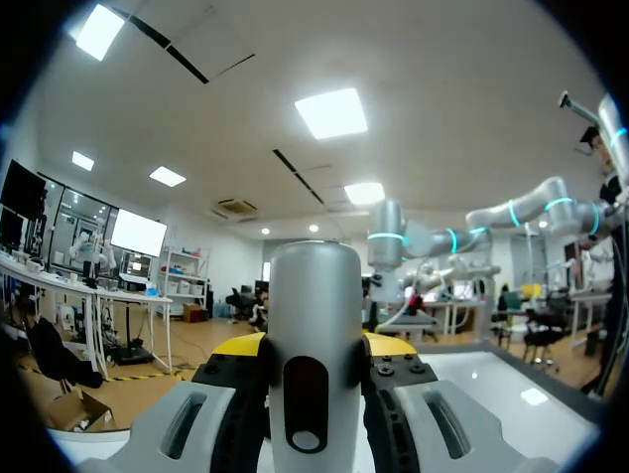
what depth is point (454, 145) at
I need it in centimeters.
~198.3 centimeters

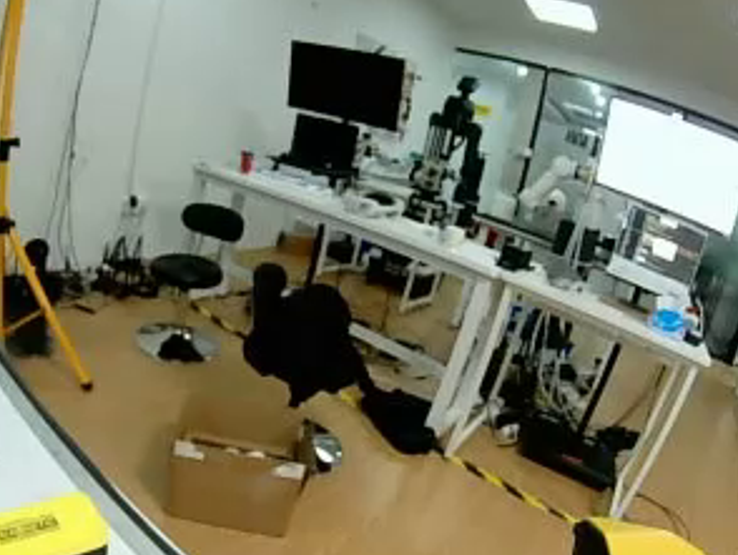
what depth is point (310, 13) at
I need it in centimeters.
~355.9 centimeters

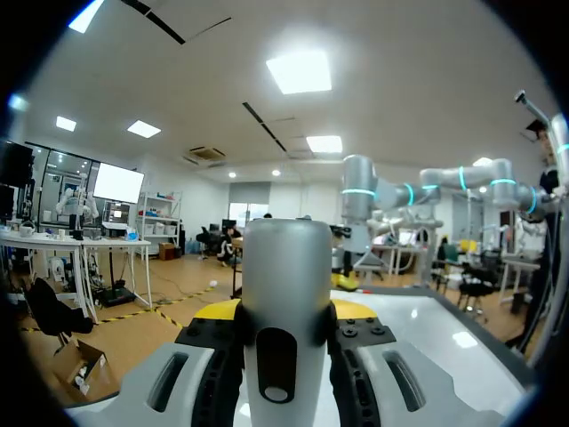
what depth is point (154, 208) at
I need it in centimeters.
~379.6 centimeters

